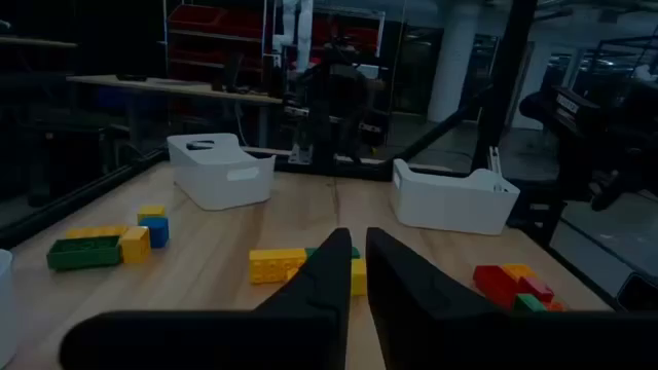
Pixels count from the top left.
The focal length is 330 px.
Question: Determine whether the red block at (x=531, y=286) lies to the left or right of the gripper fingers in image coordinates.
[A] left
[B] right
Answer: B

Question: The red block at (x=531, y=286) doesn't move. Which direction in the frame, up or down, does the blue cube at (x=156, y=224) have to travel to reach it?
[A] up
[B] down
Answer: B

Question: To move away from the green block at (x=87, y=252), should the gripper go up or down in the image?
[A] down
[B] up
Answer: B

